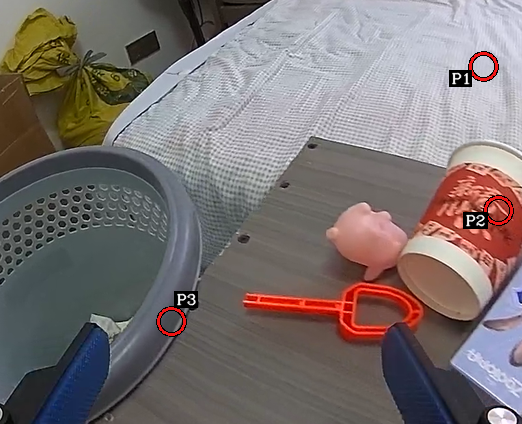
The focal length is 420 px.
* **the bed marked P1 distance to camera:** 57 centimeters
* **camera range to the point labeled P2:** 19 centimeters
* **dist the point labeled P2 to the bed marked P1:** 51 centimeters
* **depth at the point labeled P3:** 23 centimeters
